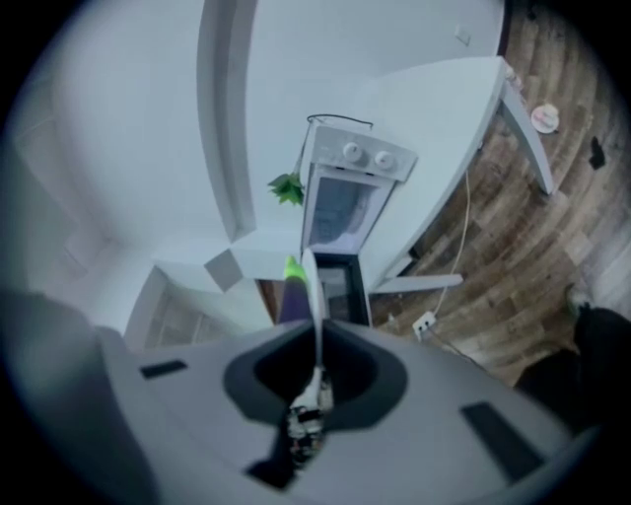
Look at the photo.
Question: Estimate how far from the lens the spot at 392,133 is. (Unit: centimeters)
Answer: Maybe 35.7 cm.

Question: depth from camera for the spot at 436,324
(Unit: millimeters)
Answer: I'd say 836 mm.

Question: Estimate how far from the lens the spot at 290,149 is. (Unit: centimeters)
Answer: Somewhere near 65.5 cm.

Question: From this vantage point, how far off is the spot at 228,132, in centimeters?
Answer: Its depth is about 55.4 cm.

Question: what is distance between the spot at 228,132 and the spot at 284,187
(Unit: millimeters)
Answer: Approximately 512 mm.

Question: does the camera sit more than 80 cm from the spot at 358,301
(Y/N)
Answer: N

